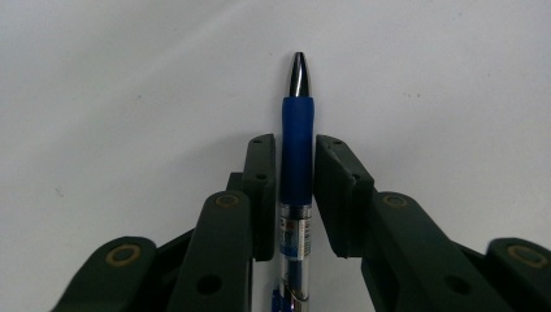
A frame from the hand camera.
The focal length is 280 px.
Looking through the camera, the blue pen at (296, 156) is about 9.1 centimeters away.
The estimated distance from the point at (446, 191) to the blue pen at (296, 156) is 7.1 centimeters.
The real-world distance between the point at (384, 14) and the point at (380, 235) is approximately 8.5 centimeters.
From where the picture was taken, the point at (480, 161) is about 11.7 centimeters away.
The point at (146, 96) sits 10.3 centimeters from the camera.
